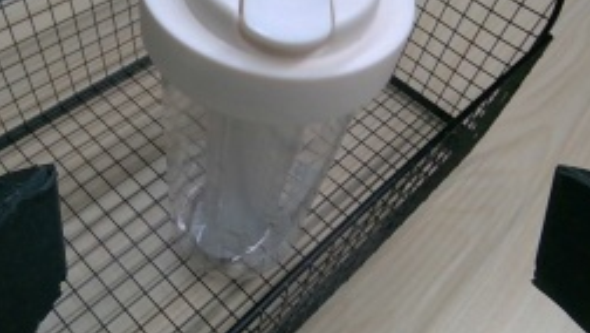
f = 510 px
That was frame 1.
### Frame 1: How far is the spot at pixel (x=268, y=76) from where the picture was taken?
roughly 126 mm

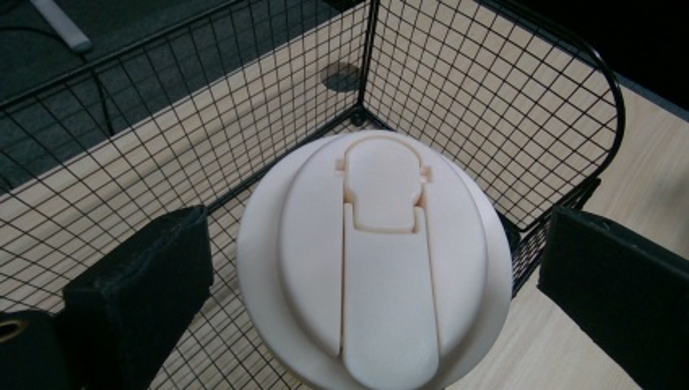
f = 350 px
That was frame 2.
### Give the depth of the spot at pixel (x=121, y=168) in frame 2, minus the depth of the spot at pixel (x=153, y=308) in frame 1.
54 mm

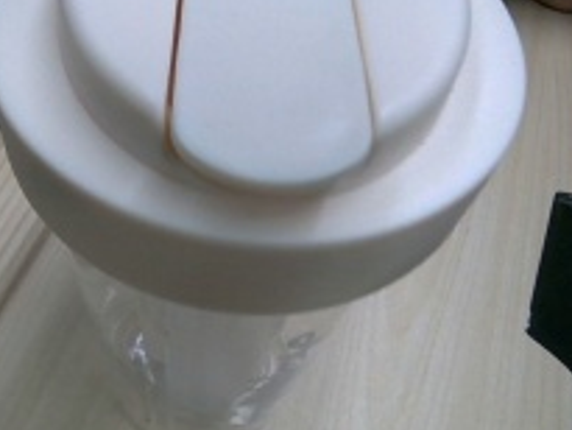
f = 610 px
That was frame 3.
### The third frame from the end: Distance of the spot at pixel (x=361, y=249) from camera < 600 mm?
yes

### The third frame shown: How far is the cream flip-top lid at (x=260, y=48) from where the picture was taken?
roughly 78 mm

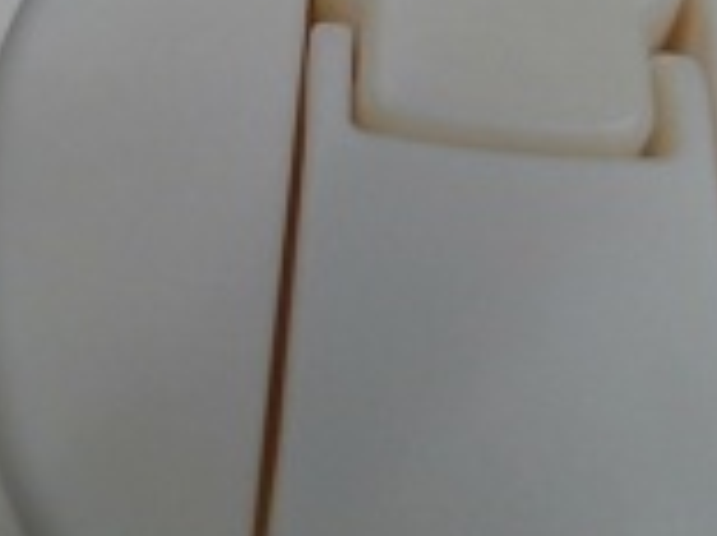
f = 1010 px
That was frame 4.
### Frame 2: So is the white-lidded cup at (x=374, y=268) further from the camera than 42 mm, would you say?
yes

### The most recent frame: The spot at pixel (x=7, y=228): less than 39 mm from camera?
no

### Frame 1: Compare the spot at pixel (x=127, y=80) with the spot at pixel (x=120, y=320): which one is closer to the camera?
the spot at pixel (x=120, y=320)

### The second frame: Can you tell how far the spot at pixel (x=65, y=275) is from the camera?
roughly 275 mm

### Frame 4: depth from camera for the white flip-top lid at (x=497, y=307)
roughly 58 mm

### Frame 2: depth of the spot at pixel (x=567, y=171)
roughly 355 mm

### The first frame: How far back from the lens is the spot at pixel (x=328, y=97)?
roughly 137 mm

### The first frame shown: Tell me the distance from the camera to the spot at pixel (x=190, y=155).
roughly 195 mm

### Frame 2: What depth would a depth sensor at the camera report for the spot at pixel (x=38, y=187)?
roughly 309 mm

